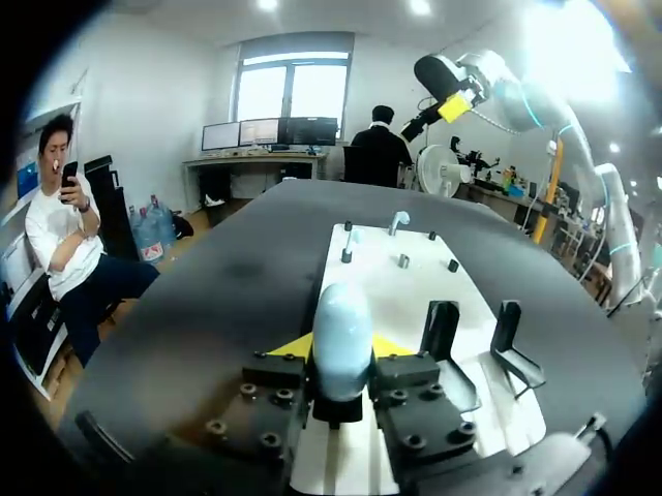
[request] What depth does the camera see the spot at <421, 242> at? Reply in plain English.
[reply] The spot at <421, 242> sits 11.0 inches from the camera.
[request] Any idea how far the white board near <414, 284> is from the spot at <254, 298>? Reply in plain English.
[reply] A straight line from the white board near <414, 284> to the spot at <254, 298> would be 5.7 inches long.
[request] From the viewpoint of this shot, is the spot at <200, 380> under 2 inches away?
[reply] No
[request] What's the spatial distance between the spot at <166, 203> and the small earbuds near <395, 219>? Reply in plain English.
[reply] The distance from the spot at <166, 203> to the small earbuds near <395, 219> is 104.9 inches.
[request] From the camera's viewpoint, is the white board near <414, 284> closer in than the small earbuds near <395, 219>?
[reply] Yes
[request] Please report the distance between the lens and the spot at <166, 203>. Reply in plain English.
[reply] Along the camera's viewing axis, the spot at <166, 203> is 73.2 inches out.
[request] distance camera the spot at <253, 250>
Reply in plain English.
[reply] The camera is separated from the spot at <253, 250> by 9.6 inches.
